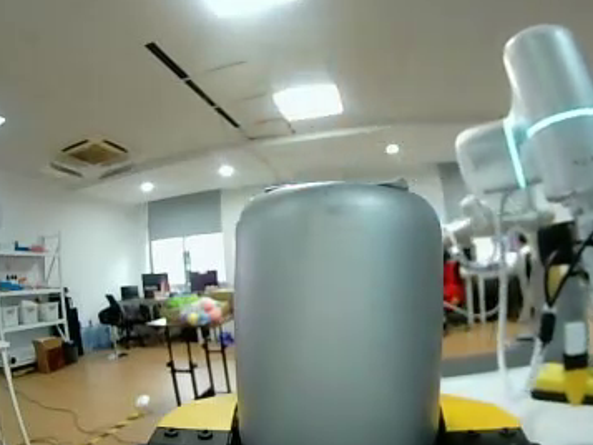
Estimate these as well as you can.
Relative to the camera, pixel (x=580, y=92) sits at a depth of 0.24m.
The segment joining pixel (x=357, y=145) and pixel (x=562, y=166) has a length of 4.28m.
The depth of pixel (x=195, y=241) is 5.43m.
